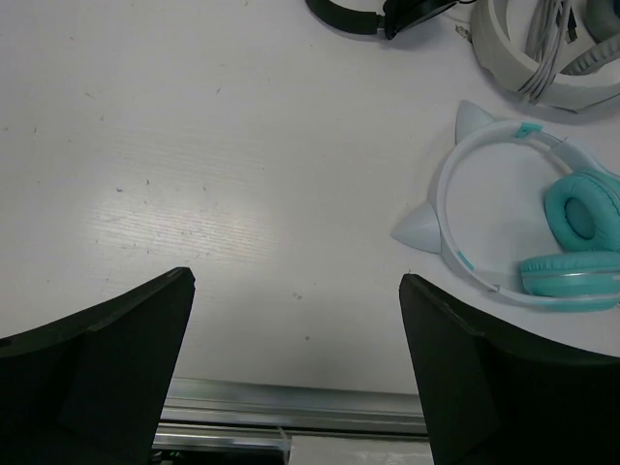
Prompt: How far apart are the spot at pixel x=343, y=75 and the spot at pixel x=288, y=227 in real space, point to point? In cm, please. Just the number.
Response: 16.7

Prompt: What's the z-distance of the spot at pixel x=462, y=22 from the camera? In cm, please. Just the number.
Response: 41.4

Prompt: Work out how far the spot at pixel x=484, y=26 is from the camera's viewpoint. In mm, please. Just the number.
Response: 378

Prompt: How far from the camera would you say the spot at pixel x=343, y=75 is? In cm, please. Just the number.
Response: 38.7

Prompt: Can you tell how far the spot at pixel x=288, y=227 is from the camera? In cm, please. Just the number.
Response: 36.4

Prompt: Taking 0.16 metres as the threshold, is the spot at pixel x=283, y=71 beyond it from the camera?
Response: Yes.

